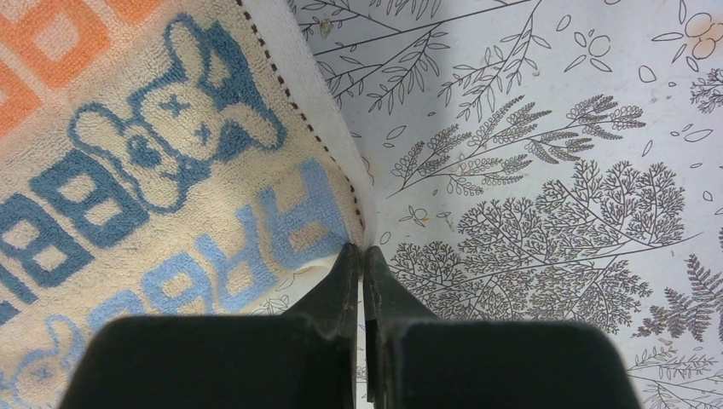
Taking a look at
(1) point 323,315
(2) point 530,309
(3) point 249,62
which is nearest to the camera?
(1) point 323,315

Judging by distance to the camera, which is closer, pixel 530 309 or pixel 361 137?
pixel 361 137

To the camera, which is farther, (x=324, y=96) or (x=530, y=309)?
(x=530, y=309)

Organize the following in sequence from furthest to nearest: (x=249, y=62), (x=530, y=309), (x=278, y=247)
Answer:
(x=530, y=309) → (x=278, y=247) → (x=249, y=62)

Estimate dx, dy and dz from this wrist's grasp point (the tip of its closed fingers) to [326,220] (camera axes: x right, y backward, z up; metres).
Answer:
(-0.016, -0.013, 0.012)

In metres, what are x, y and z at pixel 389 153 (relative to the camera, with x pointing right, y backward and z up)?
(0.010, -0.159, 0.024)

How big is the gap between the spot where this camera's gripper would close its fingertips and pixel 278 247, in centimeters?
4.3

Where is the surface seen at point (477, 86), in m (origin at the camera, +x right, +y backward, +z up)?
(0.045, -0.148, 0.049)

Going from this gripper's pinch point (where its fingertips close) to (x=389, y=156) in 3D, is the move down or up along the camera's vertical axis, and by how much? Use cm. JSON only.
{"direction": "up", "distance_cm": 4.0}

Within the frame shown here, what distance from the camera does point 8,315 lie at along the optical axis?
183 mm

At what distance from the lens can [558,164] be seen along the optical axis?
0.530 feet

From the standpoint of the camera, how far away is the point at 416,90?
14.9 cm

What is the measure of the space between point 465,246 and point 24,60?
195mm

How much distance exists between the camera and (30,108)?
0.144 metres

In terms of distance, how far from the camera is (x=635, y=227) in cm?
17.5

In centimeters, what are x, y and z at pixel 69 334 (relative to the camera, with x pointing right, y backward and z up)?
(-15.2, -18.8, -6.4)

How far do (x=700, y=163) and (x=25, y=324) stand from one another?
0.331 metres

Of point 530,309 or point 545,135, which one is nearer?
point 545,135

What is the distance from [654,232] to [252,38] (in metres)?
0.199

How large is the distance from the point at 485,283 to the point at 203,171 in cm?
14.3

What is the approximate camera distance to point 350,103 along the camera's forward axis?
0.150 meters

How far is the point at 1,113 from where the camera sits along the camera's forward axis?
0.145 m

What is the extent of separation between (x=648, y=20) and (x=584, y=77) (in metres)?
0.028

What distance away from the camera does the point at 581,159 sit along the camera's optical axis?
0.161m

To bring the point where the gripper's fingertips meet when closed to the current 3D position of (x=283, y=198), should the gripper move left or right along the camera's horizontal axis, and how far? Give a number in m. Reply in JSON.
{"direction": "left", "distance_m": 0.034}

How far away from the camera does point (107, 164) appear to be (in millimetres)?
153
